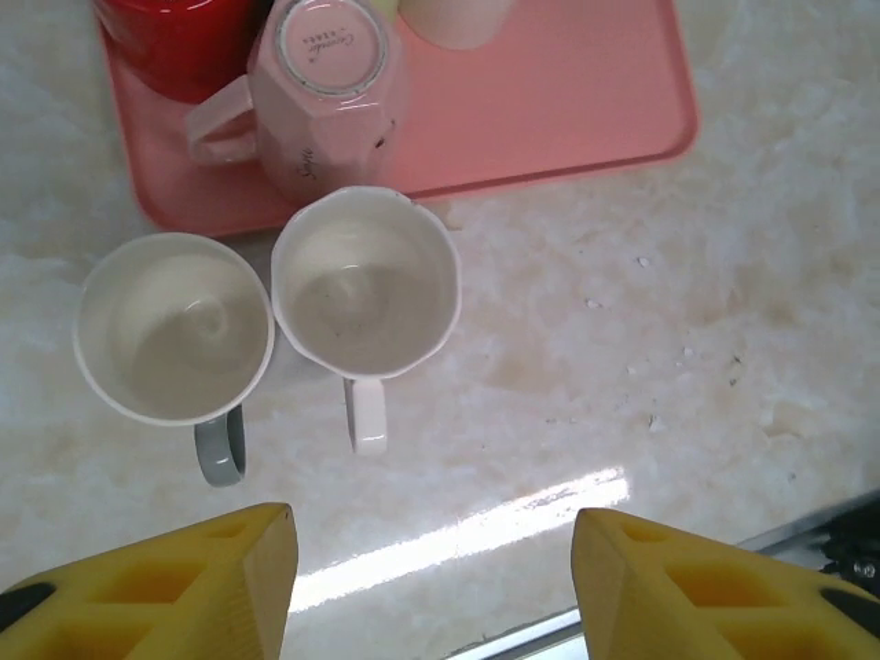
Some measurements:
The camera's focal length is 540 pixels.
Swinging the camera right or left: which one points it more at the pink tray @ (582, 90)? Answer in JSON. Answer: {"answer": "right"}
Which side of centre, right or left, is the only one the part of the pink tray @ (582, 90) is absent from? Answer in JSON. Answer: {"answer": "left"}
